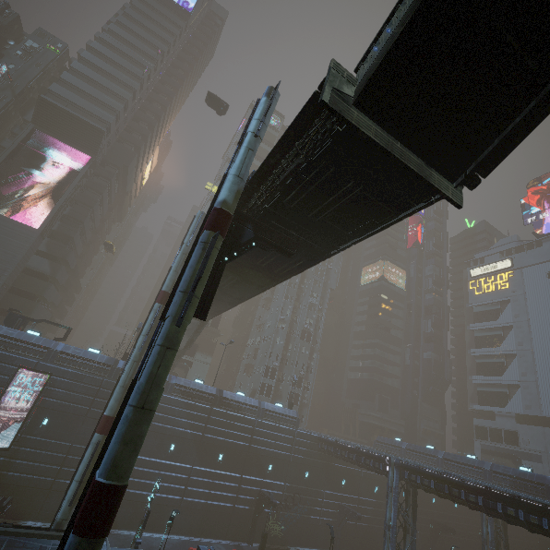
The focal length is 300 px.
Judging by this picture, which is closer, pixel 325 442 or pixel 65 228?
pixel 325 442

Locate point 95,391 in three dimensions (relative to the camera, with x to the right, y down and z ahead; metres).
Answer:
(-18.14, 11.79, 30.58)

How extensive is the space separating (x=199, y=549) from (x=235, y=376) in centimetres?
4690

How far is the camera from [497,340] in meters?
63.4

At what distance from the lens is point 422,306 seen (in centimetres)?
7722

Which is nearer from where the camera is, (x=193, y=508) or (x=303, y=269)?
(x=303, y=269)

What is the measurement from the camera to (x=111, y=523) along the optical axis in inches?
302

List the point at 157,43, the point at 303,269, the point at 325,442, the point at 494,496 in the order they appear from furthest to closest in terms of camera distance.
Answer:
1. the point at 157,43
2. the point at 325,442
3. the point at 494,496
4. the point at 303,269

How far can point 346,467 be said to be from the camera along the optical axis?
4121 centimetres

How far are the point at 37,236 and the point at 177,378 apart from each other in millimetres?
28055

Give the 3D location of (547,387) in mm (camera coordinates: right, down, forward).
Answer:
(49235, 20199, 52651)

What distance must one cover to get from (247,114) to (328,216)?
77067 millimetres

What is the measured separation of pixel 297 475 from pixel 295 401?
17.9 meters

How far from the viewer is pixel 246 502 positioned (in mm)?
34267

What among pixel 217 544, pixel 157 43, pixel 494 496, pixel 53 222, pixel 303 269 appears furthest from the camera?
pixel 157 43

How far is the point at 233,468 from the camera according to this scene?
34.8m

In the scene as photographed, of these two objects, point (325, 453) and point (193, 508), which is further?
point (325, 453)

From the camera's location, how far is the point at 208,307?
11.3m

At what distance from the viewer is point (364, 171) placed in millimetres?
9310

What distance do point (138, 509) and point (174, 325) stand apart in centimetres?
3122

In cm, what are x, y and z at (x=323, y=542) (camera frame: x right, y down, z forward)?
(604, 3310, 3726)

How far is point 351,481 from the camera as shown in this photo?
41.2 metres

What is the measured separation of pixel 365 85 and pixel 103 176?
5461 cm
